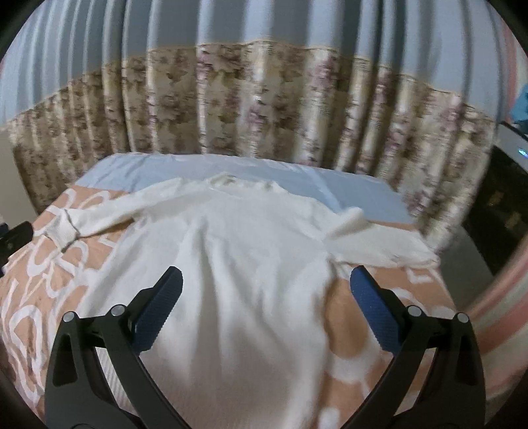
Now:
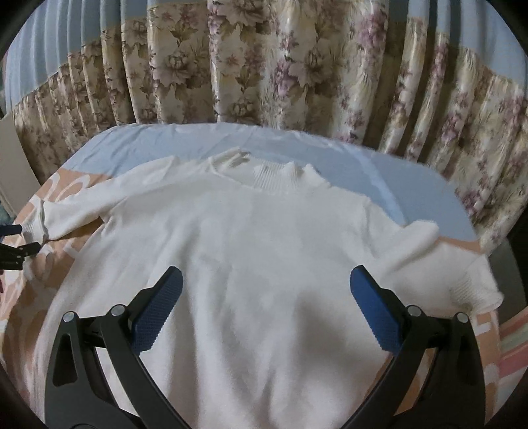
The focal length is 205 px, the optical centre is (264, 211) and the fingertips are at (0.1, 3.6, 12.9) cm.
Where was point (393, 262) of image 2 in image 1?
[331, 233]
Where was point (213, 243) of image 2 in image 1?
[218, 228]
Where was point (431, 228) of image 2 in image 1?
[356, 211]
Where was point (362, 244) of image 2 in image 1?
[309, 224]
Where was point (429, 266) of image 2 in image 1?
[362, 238]
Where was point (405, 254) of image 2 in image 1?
[338, 227]
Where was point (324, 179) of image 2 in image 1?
[285, 189]
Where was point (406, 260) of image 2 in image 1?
[340, 232]
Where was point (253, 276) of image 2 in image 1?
[245, 256]
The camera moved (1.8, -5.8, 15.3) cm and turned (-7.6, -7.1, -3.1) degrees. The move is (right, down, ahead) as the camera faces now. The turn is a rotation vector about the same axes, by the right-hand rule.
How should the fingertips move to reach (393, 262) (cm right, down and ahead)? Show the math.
In image 1: (331, 233)
Lens distortion: too large to triangulate
Depth by eye ≈ 19.2 cm
Right of the camera ≈ 14.5 cm
Down from the camera ≈ 5.7 cm
From the fingertips = (right, down, depth) − fingertips = (14.5, 5.7, 19.2) − (0.1, 3.6, 12.9) = (14.4, 2.1, 6.3) cm
Between the fingers? no
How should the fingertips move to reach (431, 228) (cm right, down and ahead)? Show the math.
In image 1: (356, 211)
Lens distortion: too large to triangulate
Depth by eye ≈ 18.6 cm
Right of the camera ≈ 20.3 cm
Down from the camera ≈ 2.1 cm
From the fingertips = (right, down, depth) − fingertips = (20.3, 2.1, 18.6) − (0.1, 3.6, 12.9) = (20.2, -1.5, 5.7) cm
Between the fingers? no
